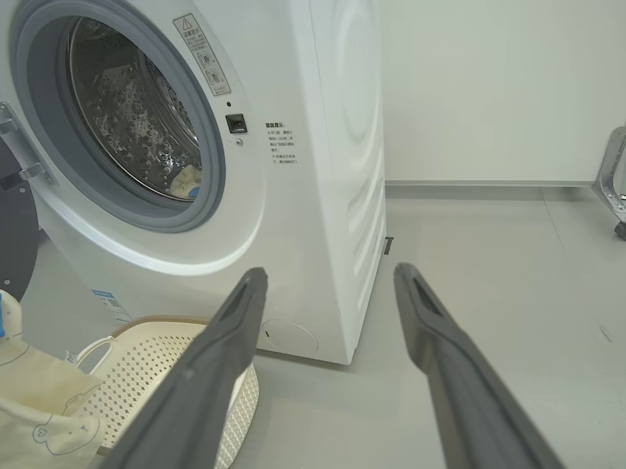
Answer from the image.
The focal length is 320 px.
Looking at the point at x=621, y=169 and the point at x=77, y=90, the one further back is the point at x=621, y=169.
Relative to the camera, the point at x=425, y=189 sits at a depth of 110.7 centimetres.
For the point at x=613, y=331 versus the point at x=2, y=145, closer to the camera is the point at x=2, y=145.
